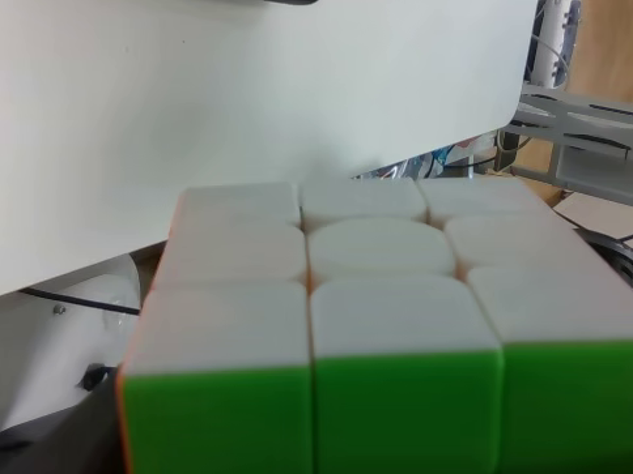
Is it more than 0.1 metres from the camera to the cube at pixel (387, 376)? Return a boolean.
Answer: False
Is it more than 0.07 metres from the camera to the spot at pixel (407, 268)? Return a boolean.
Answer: True
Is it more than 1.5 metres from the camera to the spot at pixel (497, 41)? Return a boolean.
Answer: False
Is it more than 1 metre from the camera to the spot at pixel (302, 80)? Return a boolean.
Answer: False
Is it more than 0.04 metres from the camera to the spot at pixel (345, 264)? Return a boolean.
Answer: True
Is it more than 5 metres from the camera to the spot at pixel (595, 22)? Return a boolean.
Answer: False
